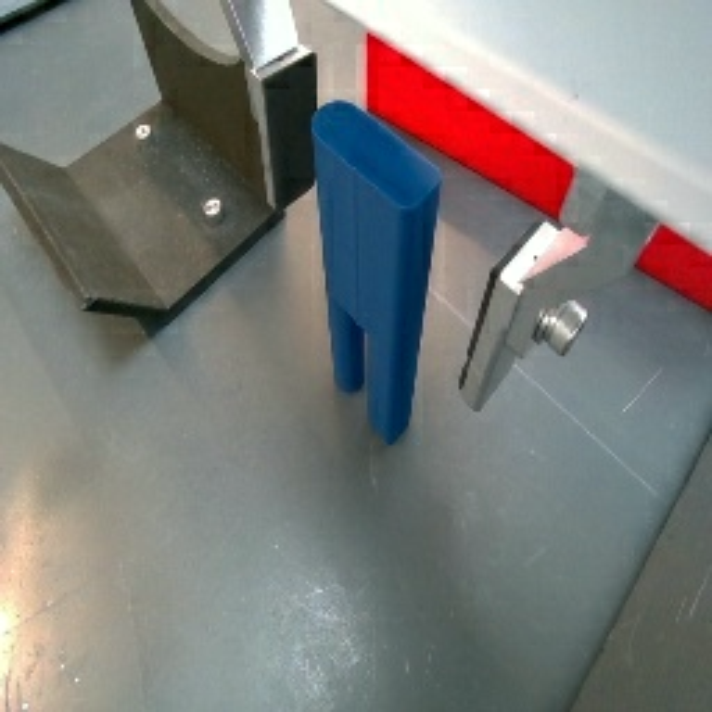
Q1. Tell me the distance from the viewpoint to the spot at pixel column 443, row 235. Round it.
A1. Depth: 24 cm.

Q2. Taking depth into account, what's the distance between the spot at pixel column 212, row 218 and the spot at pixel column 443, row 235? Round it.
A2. Close to 13 cm.

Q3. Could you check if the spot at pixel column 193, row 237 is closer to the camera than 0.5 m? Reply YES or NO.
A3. YES

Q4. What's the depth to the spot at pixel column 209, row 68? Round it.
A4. 22 cm or so.

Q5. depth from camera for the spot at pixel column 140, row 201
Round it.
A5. That's 25 cm.

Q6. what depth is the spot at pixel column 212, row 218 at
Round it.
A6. About 23 cm from the camera.

